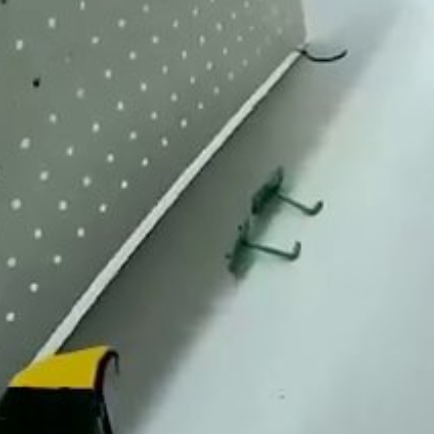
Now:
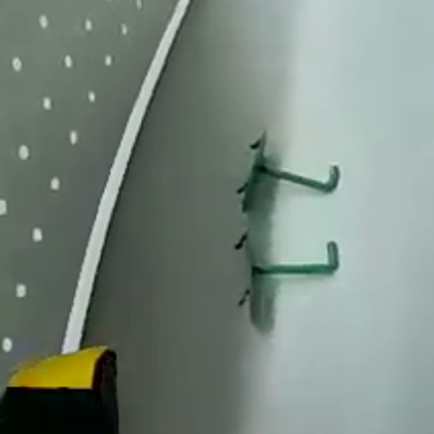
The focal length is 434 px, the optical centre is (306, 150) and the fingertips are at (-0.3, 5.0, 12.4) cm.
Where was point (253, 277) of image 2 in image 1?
[241, 246]
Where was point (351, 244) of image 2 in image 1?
[313, 246]
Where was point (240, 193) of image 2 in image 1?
[254, 199]
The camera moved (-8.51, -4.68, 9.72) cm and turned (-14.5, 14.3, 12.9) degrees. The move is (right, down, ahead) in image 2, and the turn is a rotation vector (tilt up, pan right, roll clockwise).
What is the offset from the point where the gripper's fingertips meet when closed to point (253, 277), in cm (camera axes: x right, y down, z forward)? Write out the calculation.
In image 1: (241, 246)
Lens distortion: small
Corrected for the turn = (241, 246) rotated by (14.5, -14.3, -12.9) degrees = (140, 163)
Parallax in y = 163 - 277 = -114 px
Pixels from centre = 163 - 150 = 13 px
Depth = (focal length * move down - pixels from centre * move ahead) / parallax = (434 * (-4.68) - 13 * 9.72) / (-114) = (-2031.12 - 126.36) / (-114) = -2157.48 / (-114) = 18.9 cm
Right of the camera: about -2.4 cm
Down from the camera: about 5.7 cm
Offset = (right, down, depth) - fingertips = (-2.4, 5.7, 18.9) - (-0.3, 5.0, 12.4) = (-2.1, 0.7, 6.5) cm
Between the fingers? no
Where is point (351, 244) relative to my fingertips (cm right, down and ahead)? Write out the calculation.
In image 1: (313, 246)
Lens distortion: small
Corrected for the turn = (313, 246) rotated by (14.5, -14.3, -12.9) degrees = (213, 144)
Parallax in x = 213 - 351 = -138 px
Pixels from centre = 213 - 306 = -93 px
Depth = (focal length * move right - pixels from centre * move ahead) / parallax = (434 * (-8.51) - (-93) * 9.72) / (-138) = (-3693.34 - (-903.96)) / (-138) = -2789.38 / (-138) = 20.2 cm
Right of the camera = (x - centre x) * depth / focal length = (351 - 306) * 20.2 / 434 = 2.1 cm
Down from the camera = (y - centre y) * depth / focal length = (244 - 150) * 20.2 / 434 = 4.4 cm
Offset = (right, down, depth) - fingertips = (2.1, 4.4, 20.2) - (-0.3, 5.0, 12.4) = (2.4, -0.6, 7.8) cm
Between the fingers? no
